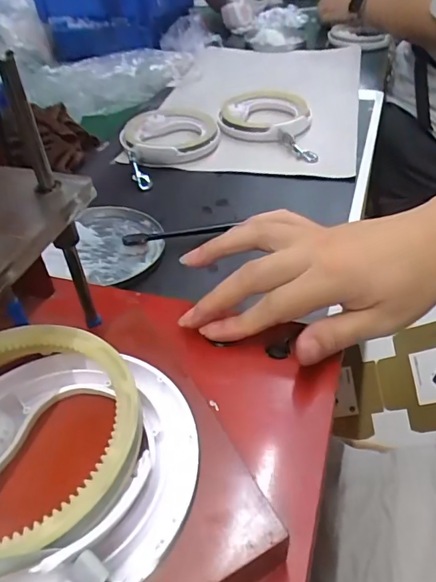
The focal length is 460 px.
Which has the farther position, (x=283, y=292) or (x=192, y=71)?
(x=192, y=71)

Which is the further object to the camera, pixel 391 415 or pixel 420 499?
pixel 391 415

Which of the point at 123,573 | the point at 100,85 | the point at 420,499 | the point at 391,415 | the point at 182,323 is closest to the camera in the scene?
the point at 123,573

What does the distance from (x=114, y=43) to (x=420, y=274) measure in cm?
83.0

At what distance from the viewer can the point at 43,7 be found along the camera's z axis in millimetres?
953

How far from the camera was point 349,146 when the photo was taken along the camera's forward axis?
1272 millimetres

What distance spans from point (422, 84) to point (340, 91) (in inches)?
7.04

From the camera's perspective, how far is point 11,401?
0.251 m

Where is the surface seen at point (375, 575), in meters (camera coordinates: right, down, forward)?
(0.141, 0.255, 0.416)

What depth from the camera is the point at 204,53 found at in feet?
2.923

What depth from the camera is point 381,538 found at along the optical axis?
426 mm

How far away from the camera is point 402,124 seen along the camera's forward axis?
40.33 inches

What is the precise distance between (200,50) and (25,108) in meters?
0.771

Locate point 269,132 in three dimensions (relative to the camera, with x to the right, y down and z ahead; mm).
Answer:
(69, -212, 622)

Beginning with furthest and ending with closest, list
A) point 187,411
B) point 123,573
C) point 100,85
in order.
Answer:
1. point 100,85
2. point 187,411
3. point 123,573

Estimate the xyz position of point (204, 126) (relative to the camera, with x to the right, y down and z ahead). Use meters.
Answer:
(-0.019, -0.230, 0.649)

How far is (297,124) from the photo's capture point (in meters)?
0.631

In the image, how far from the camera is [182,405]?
0.788 feet

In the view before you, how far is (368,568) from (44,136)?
0.591 m

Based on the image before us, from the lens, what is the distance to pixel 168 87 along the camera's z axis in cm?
80.2

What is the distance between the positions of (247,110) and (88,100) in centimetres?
24.9

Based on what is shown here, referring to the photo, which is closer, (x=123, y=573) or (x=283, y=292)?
(x=123, y=573)

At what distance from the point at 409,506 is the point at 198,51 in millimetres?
819
